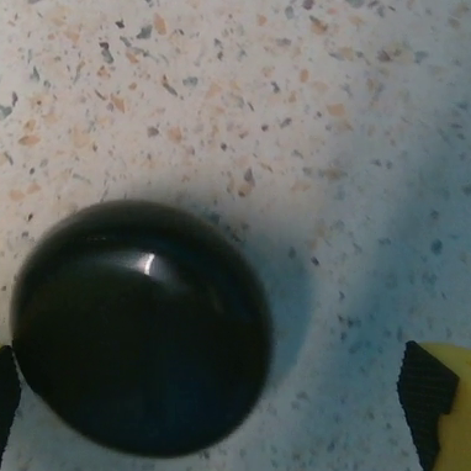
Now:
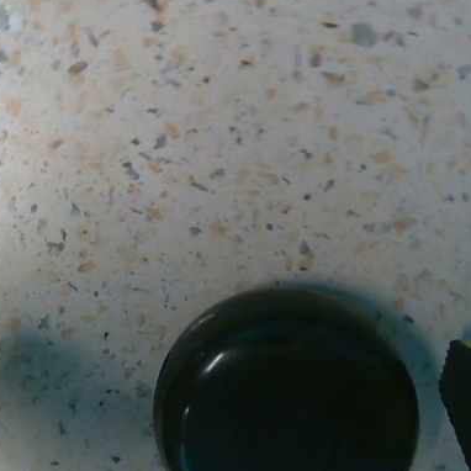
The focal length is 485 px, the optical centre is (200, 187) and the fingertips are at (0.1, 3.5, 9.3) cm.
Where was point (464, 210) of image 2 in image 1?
[384, 175]
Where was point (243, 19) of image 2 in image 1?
out of view
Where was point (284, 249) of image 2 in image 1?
[230, 171]
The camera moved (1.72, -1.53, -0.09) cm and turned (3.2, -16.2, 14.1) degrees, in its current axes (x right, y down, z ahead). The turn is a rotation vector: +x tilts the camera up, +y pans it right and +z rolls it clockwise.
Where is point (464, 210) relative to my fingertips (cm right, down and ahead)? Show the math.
Match in image 1: (384, 175)
Lens distortion: small
With the camera's turn undone = (384, 175) rotated by (-3.2, 16.2, -14.1) degrees = (556, 132)
Shift in x = 556 - 464 = 92 px
Pixels from centre = 556 - 200 = 356 px
Depth = (focal length × move right - pixels from centre × move ahead) / shift = (485 × 1.72 - 356 × (-0.09)) / 92 = (834.2 - (-32.04)) / 92 = 866.24 / 92 = 9.4 cm
Right of the camera = (x - centre x) × depth / focal length = (464 - 200) × 9.4 / 485 = 5.1 cm
Down from the camera = (y - centre y) × depth / focal length = (210 - 187) × 9.4 / 485 = 0.4 cm
From the fingertips = (right, down, depth) - fingertips = (5.1, 0.4, 9.4) - (0.1, 3.5, 9.3) = (5.0, -3.1, 0.1) cm
Is that point where the fingertips would close? no
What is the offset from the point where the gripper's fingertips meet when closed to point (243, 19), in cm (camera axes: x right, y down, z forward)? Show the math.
Match in image 1: out of view, so can't triangulate
Depth ≈ 9.0 cm
Right of the camera = (x - centre x) × depth / focal length = (243 - 200) × 9.0 / 485 = 0.8 cm
Down from the camera = (y - centre y) × depth / focal length = (19 - 187) × 9.0 / 485 = -3.1 cm
From the fingertips = (right, down, depth) - fingertips = (0.8, -3.1, 9.0) - (0.1, 3.5, 9.3) = (0.7, -6.6, -0.3) cm
Is that point where the fingertips would close? no
